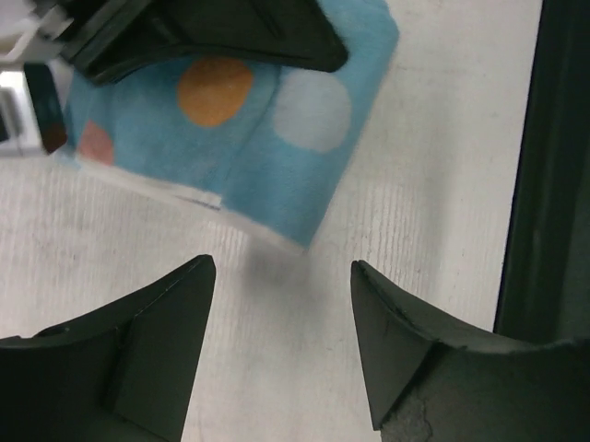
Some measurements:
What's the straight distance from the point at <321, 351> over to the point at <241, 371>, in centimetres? Somewhere around 5.2 centimetres.
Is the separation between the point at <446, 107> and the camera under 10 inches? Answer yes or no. Yes.
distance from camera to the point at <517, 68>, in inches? Around 8.6 inches.
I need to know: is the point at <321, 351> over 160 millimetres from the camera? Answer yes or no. Yes.
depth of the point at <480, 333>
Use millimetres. Roughly 76 millimetres from the viewpoint.
